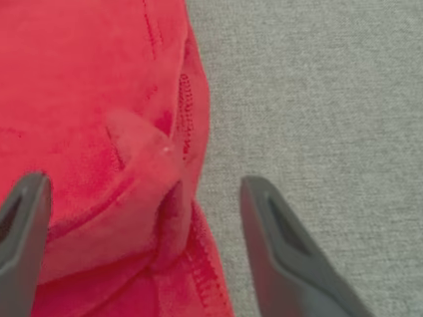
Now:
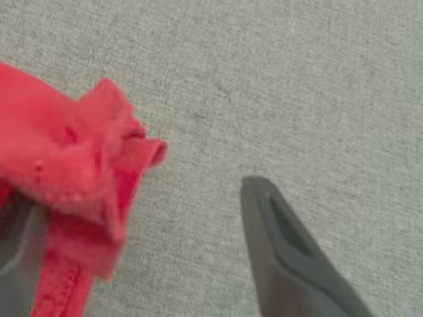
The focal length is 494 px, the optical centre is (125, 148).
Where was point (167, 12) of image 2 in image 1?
[323, 149]
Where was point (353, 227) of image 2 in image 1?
out of view
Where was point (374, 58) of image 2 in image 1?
out of view
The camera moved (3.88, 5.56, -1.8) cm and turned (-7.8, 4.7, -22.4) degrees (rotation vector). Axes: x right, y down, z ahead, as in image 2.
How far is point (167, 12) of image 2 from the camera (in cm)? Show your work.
In image 1: (323, 149)
Lens distortion: small
With the camera's turn undone = (323, 149) rotated by (7.8, -4.7, 22.4) degrees = (276, 150)
Parallax in y = 150 - 12 = 138 px
Pixels from centre = 150 - 148 = 2 px
Depth = (focal length × move down - pixels from centre × move ahead) / parallax = (494 × 5.56 - 2 × (-1.8)) / 138 = (2746.64 - (-3.6)) / 138 = 2750.24 / 138 = 19.9 cm
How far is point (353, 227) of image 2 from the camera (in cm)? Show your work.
In image 1: out of view, so can't triangulate
Estimated depth ≈ 17.6 cm
